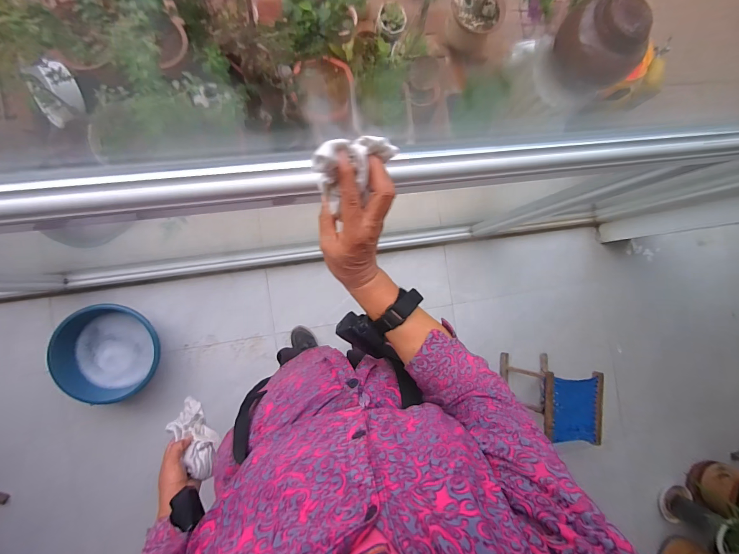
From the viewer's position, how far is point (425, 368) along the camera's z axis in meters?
0.398

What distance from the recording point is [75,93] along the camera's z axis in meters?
1.398

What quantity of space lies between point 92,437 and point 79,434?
0.170ft

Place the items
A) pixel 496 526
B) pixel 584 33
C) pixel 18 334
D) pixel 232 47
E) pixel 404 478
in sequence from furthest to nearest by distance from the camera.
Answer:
1. pixel 232 47
2. pixel 18 334
3. pixel 584 33
4. pixel 404 478
5. pixel 496 526

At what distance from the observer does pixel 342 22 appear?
1138mm

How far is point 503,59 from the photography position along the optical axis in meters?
2.015

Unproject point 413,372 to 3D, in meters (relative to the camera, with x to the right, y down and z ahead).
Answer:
(0.057, 0.121, 0.412)

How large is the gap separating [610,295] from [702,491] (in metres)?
1.071

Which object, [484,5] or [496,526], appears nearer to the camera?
[496,526]

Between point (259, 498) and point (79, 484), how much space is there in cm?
175.6

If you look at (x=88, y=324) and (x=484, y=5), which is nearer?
(x=88, y=324)

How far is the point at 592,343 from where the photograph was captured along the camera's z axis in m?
1.688

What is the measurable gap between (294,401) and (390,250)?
104.7 cm

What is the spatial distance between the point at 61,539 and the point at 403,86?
2378 millimetres

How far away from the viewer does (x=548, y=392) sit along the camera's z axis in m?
1.228

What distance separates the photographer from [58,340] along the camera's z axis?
1234 millimetres

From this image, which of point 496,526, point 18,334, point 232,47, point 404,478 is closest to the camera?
point 496,526

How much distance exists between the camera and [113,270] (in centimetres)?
135.3

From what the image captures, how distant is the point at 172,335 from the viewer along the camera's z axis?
4.628ft

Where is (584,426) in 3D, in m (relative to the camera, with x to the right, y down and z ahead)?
(0.843, 0.585, 1.260)

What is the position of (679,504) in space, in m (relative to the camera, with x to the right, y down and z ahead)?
(1.638, 1.202, 1.690)

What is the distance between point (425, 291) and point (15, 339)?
5.506ft

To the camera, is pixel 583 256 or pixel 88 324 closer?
pixel 88 324
